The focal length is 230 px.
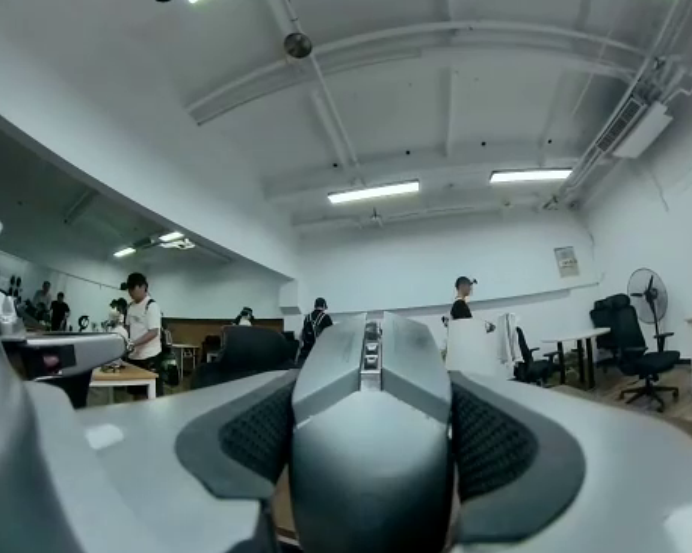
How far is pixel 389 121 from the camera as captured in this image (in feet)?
8.149

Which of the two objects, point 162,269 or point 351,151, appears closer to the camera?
point 351,151

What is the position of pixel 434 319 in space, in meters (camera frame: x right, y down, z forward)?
(1.570, 0.793, 3.885)

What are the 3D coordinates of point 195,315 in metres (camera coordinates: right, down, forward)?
(-3.715, 0.981, 5.200)

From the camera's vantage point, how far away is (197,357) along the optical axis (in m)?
4.997

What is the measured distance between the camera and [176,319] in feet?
17.738

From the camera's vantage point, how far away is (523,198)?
325.6 cm

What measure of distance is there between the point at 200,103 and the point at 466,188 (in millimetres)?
4116

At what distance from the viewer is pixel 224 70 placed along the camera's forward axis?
174.1 centimetres

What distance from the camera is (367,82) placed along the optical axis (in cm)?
198.6

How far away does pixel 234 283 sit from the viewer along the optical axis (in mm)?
5011

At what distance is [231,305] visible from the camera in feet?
16.136

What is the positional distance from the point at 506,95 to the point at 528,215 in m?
2.591

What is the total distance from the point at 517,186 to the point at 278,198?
4240mm

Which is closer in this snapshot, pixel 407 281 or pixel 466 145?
pixel 466 145

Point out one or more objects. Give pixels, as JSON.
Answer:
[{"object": "grey computer mouse", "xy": [370, 455]}]

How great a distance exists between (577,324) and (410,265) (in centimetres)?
345.0

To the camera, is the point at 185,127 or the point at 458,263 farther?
the point at 458,263
